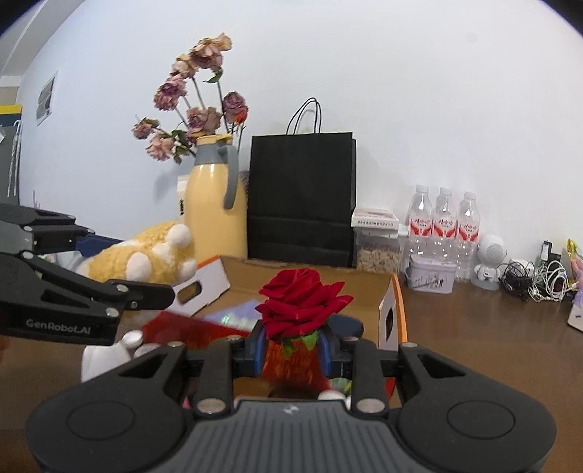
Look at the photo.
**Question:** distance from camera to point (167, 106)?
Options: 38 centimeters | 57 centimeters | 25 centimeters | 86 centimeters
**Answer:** 57 centimeters

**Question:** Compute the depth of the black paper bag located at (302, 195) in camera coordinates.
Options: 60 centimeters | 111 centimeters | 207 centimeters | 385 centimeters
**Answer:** 60 centimeters

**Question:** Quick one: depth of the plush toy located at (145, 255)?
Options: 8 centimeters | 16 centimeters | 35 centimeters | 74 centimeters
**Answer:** 16 centimeters

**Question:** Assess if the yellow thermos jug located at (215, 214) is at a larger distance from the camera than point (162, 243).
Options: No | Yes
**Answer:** Yes

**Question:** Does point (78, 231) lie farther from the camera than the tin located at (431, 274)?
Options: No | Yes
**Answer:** No

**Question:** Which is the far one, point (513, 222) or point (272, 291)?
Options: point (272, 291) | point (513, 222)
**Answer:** point (513, 222)

